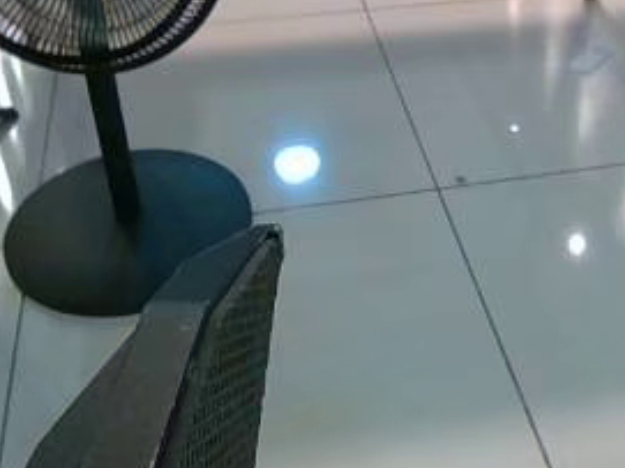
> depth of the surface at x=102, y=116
111.5 centimetres
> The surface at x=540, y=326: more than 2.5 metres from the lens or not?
No
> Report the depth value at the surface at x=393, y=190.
127.8 centimetres
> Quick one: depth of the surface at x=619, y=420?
98.4 centimetres
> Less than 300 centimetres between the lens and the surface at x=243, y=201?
Yes
